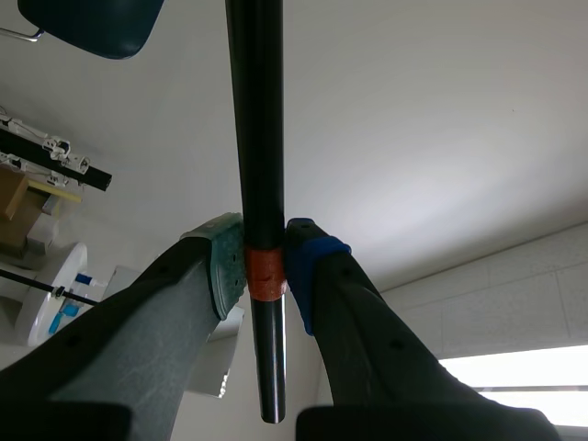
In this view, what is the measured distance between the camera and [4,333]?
6.559ft

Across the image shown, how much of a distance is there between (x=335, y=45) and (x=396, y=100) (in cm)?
26.7

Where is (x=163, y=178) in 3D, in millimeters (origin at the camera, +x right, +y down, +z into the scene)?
(-687, -200, 1811)

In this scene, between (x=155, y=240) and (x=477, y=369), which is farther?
(x=155, y=240)

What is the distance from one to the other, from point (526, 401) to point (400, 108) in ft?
3.848

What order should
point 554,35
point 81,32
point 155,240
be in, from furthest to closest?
point 155,240
point 554,35
point 81,32

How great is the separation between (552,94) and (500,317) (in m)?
0.981

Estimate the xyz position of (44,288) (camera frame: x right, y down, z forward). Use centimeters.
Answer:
(-91.7, 25.0, 127.4)

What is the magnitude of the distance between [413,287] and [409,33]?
158.1 cm

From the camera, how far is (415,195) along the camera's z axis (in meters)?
1.525

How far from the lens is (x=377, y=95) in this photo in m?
1.150

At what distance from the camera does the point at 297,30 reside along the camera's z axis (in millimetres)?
1019

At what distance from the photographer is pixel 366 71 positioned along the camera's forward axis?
3.555 feet

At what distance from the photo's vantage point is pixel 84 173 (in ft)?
5.218

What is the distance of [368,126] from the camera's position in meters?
1.267

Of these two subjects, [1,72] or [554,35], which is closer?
[554,35]

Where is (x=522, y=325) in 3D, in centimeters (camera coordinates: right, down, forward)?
(91.4, 44.2, 146.2)

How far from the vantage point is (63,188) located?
208.7 cm

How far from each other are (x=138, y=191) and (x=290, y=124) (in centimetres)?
108.3

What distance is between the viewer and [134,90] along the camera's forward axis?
4.398 ft

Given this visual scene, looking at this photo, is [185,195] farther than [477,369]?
Yes

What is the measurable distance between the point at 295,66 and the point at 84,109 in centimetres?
95.3

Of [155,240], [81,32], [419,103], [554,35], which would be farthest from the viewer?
[155,240]
